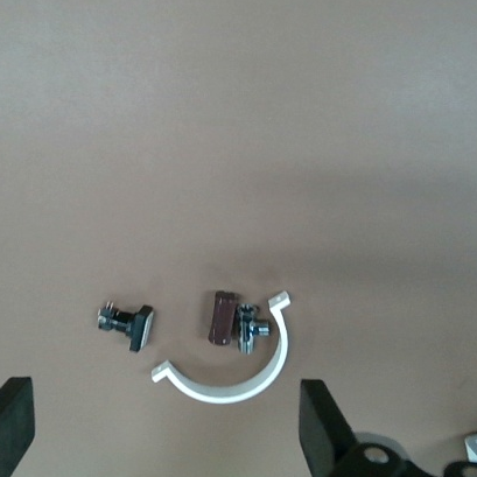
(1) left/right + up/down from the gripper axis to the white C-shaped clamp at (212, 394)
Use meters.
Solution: 0.03 meters to the right and 0.18 meters down
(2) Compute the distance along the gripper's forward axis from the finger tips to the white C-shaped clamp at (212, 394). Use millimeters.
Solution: 399 millimeters
